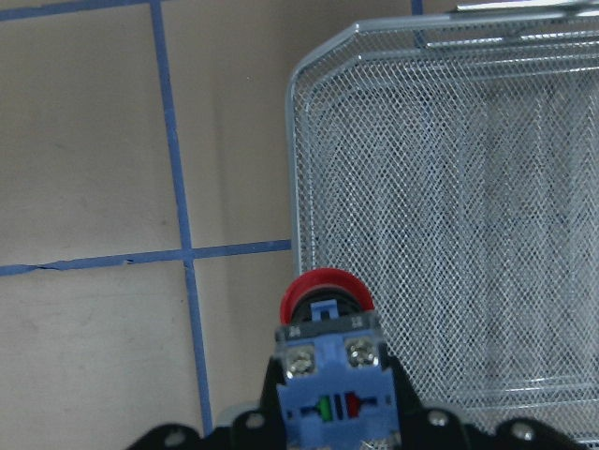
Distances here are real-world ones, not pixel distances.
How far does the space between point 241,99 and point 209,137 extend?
0.153 feet

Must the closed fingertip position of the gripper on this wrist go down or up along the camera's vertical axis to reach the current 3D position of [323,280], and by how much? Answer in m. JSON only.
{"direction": "up", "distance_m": 0.035}

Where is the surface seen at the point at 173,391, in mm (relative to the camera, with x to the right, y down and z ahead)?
(-133, 171, 437)

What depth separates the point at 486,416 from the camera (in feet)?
1.291

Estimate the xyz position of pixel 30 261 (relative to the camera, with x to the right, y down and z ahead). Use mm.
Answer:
(-270, 38, 424)

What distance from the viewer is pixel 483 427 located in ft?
0.348

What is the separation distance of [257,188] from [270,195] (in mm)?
13

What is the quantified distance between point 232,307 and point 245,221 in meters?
0.087

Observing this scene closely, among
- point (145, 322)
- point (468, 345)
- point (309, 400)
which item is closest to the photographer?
point (309, 400)

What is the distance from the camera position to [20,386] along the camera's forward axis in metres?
0.439

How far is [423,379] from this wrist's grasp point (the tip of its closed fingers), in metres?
0.267

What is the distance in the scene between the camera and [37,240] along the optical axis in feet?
1.382

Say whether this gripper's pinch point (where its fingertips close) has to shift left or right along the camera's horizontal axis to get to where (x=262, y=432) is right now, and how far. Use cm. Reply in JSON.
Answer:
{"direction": "left", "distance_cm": 2.1}

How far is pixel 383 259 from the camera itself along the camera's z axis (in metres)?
0.389

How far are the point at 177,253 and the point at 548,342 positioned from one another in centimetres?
35.4

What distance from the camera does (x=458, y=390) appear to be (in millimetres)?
393

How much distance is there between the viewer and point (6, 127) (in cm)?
41.0

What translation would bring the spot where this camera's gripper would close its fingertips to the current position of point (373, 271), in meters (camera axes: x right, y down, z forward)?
(0.052, -0.016, 0.232)

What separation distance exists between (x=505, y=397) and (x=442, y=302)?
107 millimetres

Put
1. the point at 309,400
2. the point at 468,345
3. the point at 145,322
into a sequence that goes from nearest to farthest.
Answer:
the point at 309,400 → the point at 468,345 → the point at 145,322

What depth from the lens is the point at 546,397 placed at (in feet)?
1.281

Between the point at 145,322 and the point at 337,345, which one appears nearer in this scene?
the point at 337,345

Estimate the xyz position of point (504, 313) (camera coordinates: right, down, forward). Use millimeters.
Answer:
(179, 82, 387)

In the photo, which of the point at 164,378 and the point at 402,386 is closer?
the point at 402,386

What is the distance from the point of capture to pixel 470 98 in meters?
0.367

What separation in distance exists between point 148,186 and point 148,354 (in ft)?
0.552

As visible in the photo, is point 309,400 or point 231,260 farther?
point 231,260
